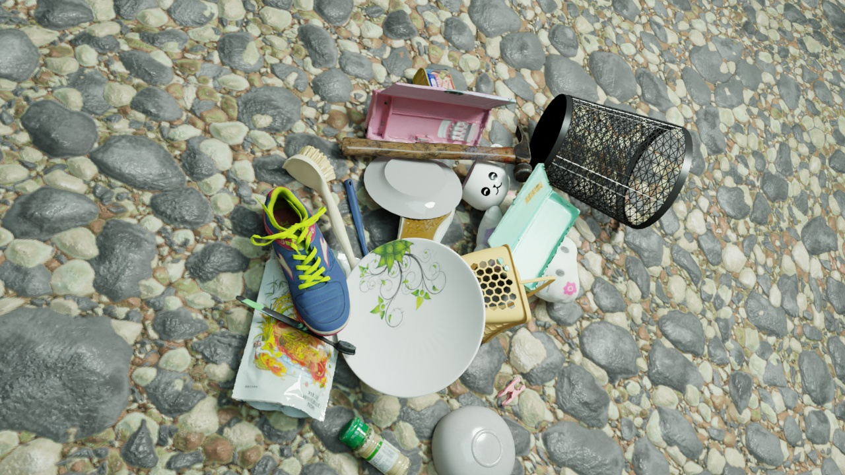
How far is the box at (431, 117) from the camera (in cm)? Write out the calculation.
Edge pixels: (373, 91), (505, 105)
Physical size ≈ 23.5 cm
Size in the image = sqrt((505 - 373)^2 + (105 - 91)^2) = 133 px
Focal length ≈ 610 px
Depth = focal length * physical size / size in the image = 610 * 23.5 / 133 = 107.8 cm
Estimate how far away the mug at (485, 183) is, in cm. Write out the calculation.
Edge pixels: (484, 161), (484, 211)
Physical size ≈ 9.0 cm
Size in the image = 211 - 161 = 50 px
Depth = focal length * physical size / size in the image = 610 * 9.0 / 50 = 109.8 cm
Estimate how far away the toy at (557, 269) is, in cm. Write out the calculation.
Edge pixels: (475, 246), (582, 291)
Physical size ≈ 20.7 cm
Size in the image = sqrt((582 - 475)^2 + (291 - 246)^2) = 116 px
Depth = focal length * physical size / size in the image = 610 * 20.7 / 116 = 108.9 cm
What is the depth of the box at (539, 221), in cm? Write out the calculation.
Edge pixels: (542, 163), (489, 246)
Physical size ≈ 16.8 cm
Size in the image = sqrt((542 - 489)^2 + (246 - 163)^2) = 98 px
Depth = focal length * physical size / size in the image = 610 * 16.8 / 98 = 104.6 cm
